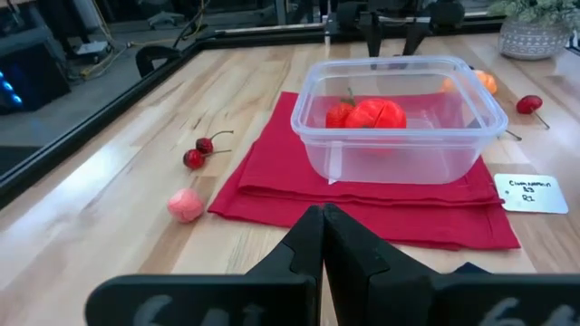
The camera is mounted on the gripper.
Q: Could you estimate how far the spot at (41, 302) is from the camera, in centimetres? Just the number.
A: 22.3
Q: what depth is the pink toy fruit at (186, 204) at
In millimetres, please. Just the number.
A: 266
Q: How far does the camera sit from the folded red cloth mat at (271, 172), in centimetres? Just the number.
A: 30.9
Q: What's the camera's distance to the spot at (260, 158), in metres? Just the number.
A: 0.331
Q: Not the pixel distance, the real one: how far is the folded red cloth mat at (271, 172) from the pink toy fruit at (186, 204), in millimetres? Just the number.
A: 90
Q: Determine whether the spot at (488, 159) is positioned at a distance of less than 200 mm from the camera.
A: no
